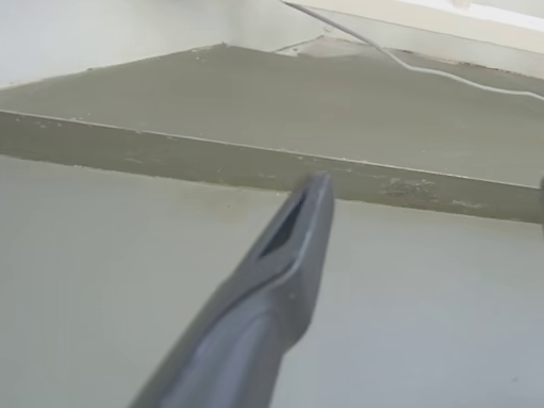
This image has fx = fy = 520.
* **viewer distance to the spot at pixel (197, 238):** 70.0 centimeters.
* **viewer distance to the spot at pixel (473, 103):** 83.0 centimeters.
* **viewer distance to the spot at pixel (135, 77):** 80.8 centimeters.
* **viewer distance to the spot at pixel (15, 241):** 68.7 centimeters.
* **viewer distance to the spot at pixel (366, 302):** 63.7 centimeters.
